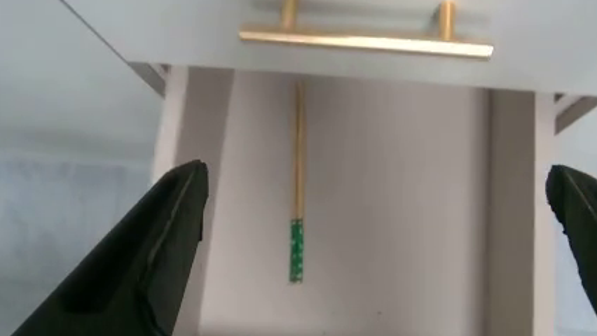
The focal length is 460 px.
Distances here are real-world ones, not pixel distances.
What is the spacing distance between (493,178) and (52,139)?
60.4 centimetres

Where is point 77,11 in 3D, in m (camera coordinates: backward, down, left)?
(-0.333, -0.106, 0.149)

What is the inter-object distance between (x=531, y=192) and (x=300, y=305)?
27.8cm

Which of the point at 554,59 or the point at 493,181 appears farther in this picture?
the point at 493,181

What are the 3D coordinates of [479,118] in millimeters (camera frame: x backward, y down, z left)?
(-540, -61, -220)

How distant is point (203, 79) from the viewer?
1.583ft

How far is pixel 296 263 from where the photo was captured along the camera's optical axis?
0.53 m

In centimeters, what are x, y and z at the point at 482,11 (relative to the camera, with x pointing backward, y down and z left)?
(-28.3, -9.9, -11.7)

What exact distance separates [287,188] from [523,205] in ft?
0.87

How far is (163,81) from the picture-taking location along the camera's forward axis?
0.46 metres

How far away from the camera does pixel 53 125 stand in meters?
0.62

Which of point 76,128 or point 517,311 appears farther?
point 76,128

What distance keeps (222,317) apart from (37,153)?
0.47 m

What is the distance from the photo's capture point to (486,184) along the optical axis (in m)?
0.52

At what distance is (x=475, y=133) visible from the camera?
539 mm

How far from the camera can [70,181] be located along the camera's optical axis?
0.97m

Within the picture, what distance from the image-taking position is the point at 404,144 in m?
0.55

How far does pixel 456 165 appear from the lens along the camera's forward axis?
540 millimetres

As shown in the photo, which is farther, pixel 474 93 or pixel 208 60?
pixel 474 93

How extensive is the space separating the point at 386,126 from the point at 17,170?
2.644 feet

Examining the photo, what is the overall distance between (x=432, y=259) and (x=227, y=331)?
9.75 inches
